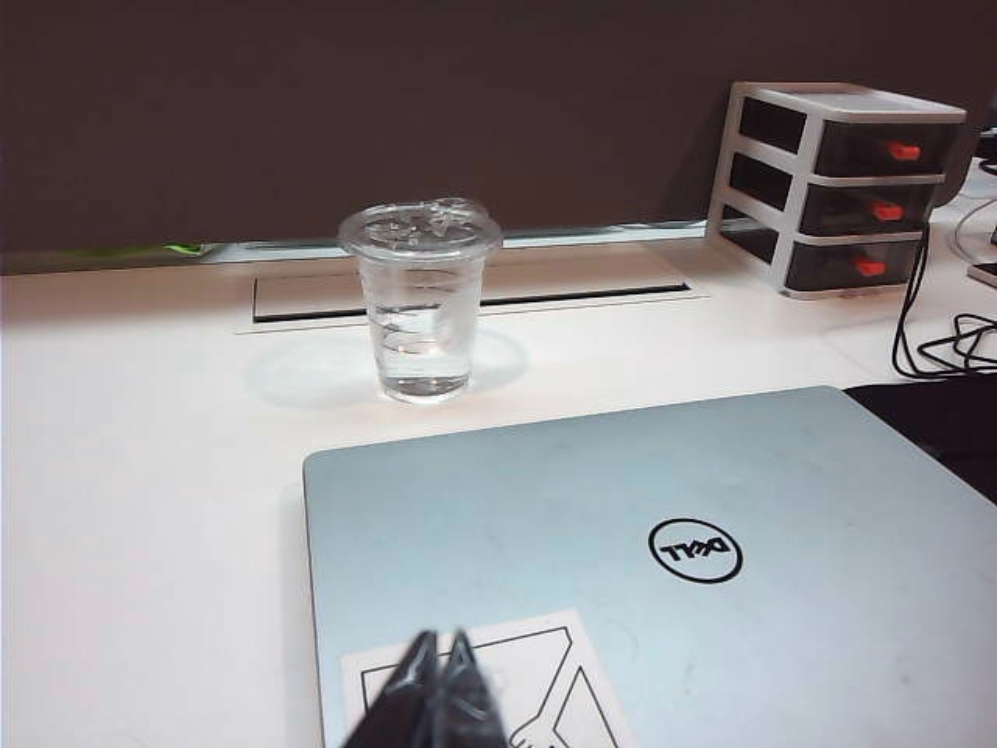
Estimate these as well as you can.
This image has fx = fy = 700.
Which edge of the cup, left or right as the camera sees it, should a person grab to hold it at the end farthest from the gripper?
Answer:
left
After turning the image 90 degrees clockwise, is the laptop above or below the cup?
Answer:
below
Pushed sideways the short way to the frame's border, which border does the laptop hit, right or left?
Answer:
right
